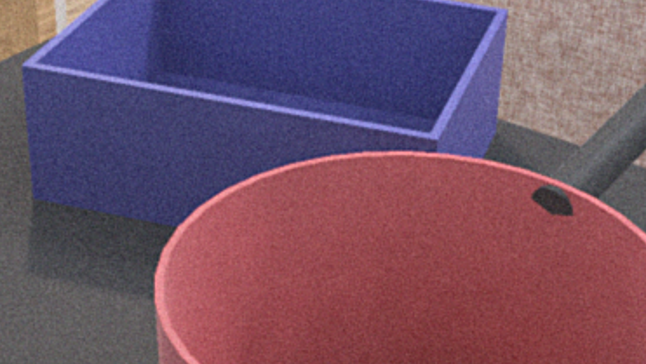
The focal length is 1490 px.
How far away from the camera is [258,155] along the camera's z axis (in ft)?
2.520

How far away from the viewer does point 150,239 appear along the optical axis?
795mm

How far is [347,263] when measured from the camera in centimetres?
66.9

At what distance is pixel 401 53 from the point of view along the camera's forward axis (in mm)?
902

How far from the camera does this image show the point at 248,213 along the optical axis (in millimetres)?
627

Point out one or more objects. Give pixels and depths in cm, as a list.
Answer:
- bin [255, 60]: 93.6 cm
- pot [430, 357]: 69.6 cm

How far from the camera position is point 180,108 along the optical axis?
76.9 centimetres

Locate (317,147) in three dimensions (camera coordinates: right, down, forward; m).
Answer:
(-0.003, -0.018, 0.755)

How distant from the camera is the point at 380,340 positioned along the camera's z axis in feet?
2.271

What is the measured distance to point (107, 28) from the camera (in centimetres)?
87.0
